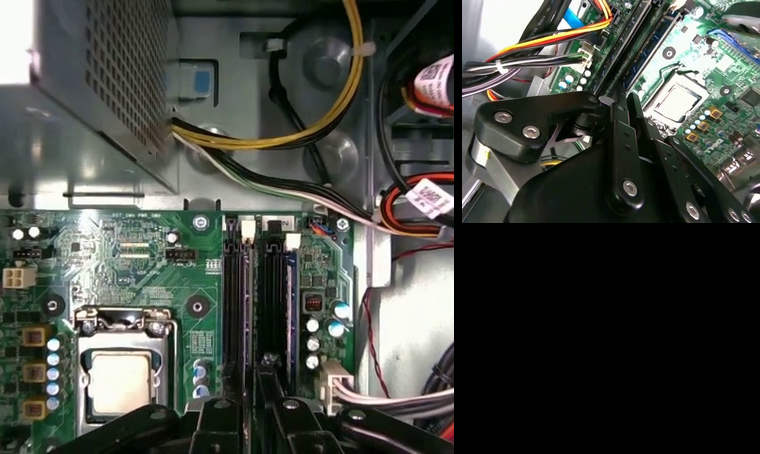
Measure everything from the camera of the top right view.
Does the width of the processor socket near x=676, y=99 exceed 2.3 cm?
(1) No (2) Yes
(2) Yes
Camera-to-processor socket near x=676, y=99 range?
(1) 51.4 cm (2) 31.0 cm (3) 18.7 cm
(3) 18.7 cm
